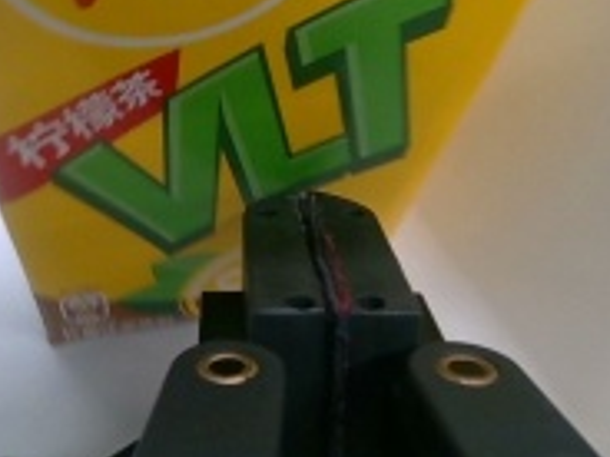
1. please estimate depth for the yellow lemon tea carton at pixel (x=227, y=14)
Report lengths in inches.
~2.7 inches
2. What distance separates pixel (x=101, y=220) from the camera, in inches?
~3.6 inches
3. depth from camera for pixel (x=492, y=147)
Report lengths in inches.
~5.2 inches
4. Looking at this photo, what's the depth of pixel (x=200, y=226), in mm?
~99 millimeters
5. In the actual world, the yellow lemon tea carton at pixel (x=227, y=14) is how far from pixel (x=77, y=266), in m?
~0.047 meters
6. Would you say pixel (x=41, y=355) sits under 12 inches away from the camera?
yes
